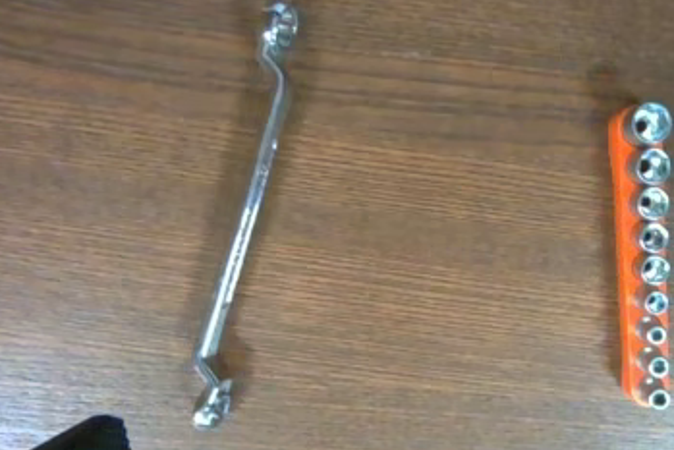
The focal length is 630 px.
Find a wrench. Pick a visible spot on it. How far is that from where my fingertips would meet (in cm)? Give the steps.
Where the fingertips would meet: at (425, 447), depth ≈ 9.5 cm
Wrench: at (279, 33), depth ≈ 23.7 cm
Forward = object depth − fingertip depth = 23.7 − 9.5 = 14.2 cm
Right of the fingertips ≈ -5.7 cm
Down from the fingertips ≈ -10.6 cm
Straight-line distance = √(forward² + right² + down²) = √(14.2² + (-5.7)² + (-10.6)²) = 18.6 cm
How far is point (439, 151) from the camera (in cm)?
25.2
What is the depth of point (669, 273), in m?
0.262
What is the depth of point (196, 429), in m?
0.251
